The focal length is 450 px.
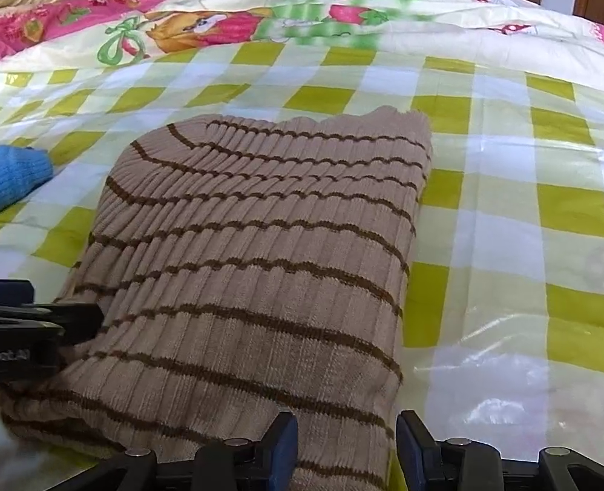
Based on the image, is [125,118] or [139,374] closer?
[139,374]

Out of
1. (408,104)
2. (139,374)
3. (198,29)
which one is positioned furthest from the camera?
(198,29)

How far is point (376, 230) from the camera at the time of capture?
0.674 ft

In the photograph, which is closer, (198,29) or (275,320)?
(275,320)

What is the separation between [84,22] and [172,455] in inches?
41.81

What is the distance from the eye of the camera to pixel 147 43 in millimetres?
610

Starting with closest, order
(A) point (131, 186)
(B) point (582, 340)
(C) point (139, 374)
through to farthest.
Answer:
(C) point (139, 374) < (B) point (582, 340) < (A) point (131, 186)

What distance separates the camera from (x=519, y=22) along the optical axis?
0.647 metres

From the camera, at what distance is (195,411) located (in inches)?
6.31

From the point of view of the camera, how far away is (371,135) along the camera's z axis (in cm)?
28.8

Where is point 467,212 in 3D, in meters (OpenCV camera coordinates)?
(0.105, -0.023, 0.275)

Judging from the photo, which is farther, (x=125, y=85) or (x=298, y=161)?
(x=125, y=85)

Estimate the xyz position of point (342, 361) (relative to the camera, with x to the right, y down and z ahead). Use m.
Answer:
(0.015, 0.043, 0.165)

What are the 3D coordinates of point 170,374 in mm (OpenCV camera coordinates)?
(-51, 48, 162)

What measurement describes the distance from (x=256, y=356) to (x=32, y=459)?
12.3 cm

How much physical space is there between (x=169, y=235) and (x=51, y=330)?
0.287 ft

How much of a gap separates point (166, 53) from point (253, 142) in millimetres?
415

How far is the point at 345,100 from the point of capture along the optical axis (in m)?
0.409

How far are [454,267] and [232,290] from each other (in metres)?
0.125

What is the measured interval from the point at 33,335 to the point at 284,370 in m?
0.094

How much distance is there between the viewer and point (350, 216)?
0.690 ft

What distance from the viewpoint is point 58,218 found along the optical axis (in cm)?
30.6

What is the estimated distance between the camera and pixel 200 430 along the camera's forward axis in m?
0.158
